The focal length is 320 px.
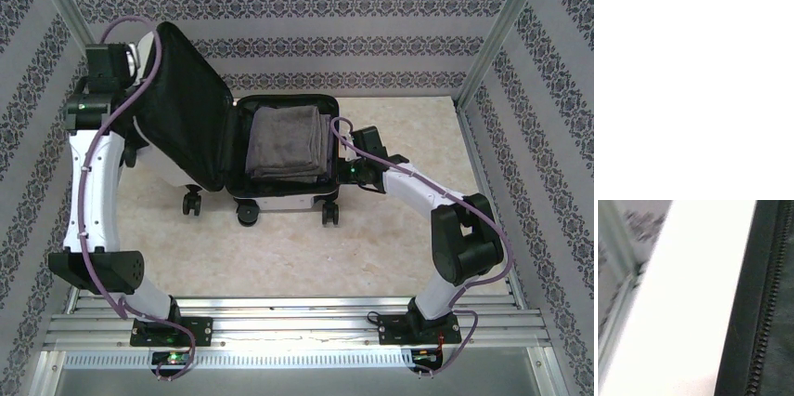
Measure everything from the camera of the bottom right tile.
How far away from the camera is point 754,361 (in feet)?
0.301

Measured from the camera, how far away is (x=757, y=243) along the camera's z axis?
11.1cm

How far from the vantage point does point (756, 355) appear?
0.092 meters

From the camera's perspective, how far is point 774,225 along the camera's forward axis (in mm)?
113

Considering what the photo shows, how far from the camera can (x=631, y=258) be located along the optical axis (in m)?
0.636

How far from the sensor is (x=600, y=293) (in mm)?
586

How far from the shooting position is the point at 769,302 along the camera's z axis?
101 mm

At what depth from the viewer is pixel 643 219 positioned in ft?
1.827

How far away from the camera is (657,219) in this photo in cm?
54.9
